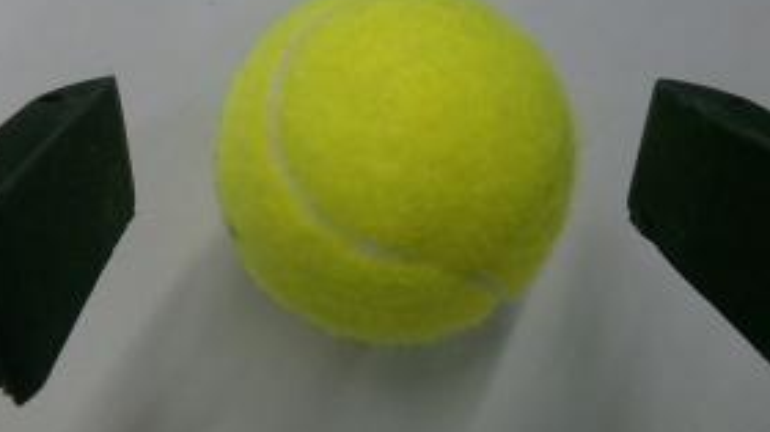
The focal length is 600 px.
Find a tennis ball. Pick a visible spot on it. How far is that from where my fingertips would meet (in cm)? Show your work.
Where the fingertips would meet: at (369, 133), depth: about 10.8 cm
Tennis ball: at (397, 133), depth: about 8.6 cm
Forward = object depth - fingertip depth = 8.6 - 10.8 = -2.2 cm
Right of the fingertips: about 0.3 cm
Down from the fingertips: about 0.1 cm
Straight-line distance = sqrt(forward^2 + right^2 + down^2) = sqrt((-2.2)^2 + 0.3^2 + 0.1^2) = 2.2 cm
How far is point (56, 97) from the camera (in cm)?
8.9
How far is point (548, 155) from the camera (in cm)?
9.4
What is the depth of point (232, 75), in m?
0.159
